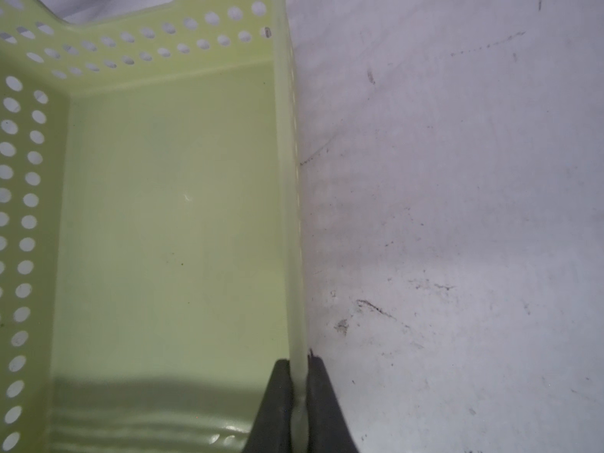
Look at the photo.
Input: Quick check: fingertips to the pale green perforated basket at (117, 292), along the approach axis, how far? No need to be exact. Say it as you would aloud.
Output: Eight centimetres
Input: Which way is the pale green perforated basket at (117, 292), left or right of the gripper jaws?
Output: Left
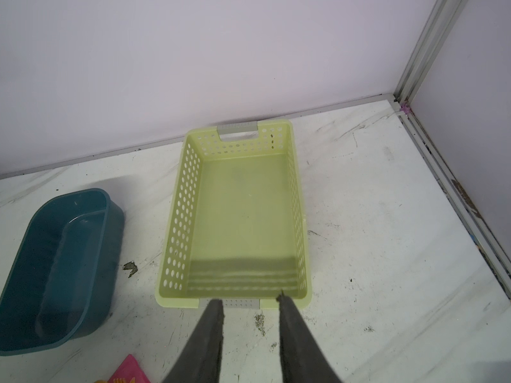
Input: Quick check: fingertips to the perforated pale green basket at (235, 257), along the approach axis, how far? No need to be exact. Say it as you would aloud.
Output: Twenty-two centimetres
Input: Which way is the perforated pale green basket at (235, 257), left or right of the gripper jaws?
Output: Left
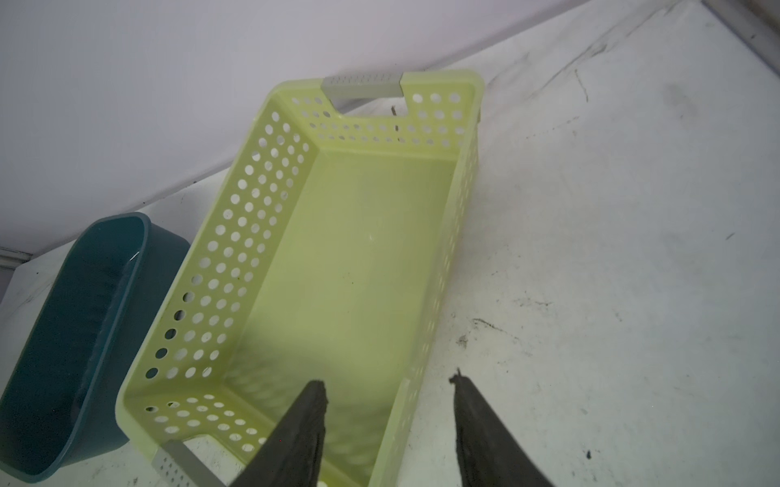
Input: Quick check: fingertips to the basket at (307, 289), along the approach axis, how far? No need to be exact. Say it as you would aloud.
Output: Sixteen centimetres
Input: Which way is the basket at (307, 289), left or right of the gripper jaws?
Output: Left
